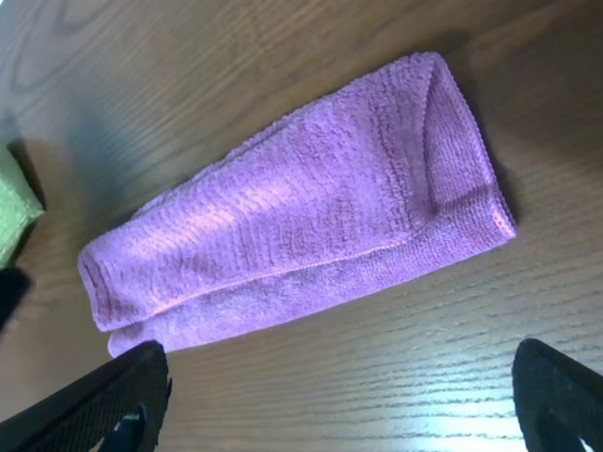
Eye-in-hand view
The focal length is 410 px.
Looking through the camera, the purple cloth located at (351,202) is about 0.201 m away.
The sideways correction needed to align the end effector with the purple cloth is 0.008 m to the right.
